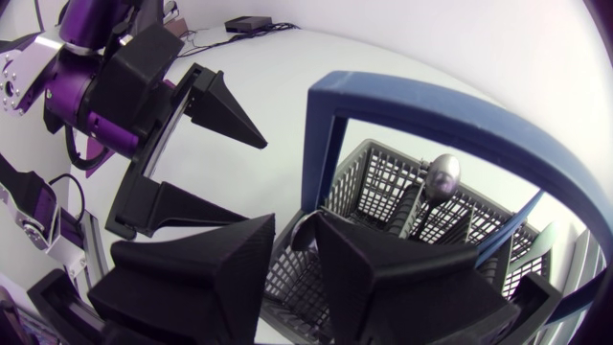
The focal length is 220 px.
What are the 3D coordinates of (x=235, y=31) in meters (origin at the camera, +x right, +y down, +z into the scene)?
(-0.295, -0.616, 0.868)

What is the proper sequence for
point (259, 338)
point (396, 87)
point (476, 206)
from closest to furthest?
point (396, 87), point (476, 206), point (259, 338)

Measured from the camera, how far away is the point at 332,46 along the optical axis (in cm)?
62.4

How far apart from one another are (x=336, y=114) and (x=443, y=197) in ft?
0.425

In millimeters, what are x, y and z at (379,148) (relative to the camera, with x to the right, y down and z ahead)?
(66, -11, 167)

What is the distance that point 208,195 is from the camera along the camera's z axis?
0.960 ft

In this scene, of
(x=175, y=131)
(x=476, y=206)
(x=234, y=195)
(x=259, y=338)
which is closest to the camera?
(x=476, y=206)

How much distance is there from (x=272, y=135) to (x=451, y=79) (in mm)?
527

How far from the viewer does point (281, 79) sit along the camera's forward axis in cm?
49.3

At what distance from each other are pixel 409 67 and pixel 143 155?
2.055ft

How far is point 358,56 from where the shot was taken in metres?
0.563

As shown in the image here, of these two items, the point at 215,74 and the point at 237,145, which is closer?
the point at 215,74

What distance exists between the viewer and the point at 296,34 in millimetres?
739

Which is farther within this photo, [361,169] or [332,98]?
[361,169]

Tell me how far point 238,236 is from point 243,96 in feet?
1.441

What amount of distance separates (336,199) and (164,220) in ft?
0.427

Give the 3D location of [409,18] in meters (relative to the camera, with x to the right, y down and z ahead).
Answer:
(0.331, -0.424, 0.481)

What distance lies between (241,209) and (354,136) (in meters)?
0.207

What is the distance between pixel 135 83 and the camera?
3.44 inches

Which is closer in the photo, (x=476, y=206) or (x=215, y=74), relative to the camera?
(x=476, y=206)

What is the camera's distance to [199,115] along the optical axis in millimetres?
179

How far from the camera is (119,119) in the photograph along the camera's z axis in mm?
100

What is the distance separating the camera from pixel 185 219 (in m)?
0.121
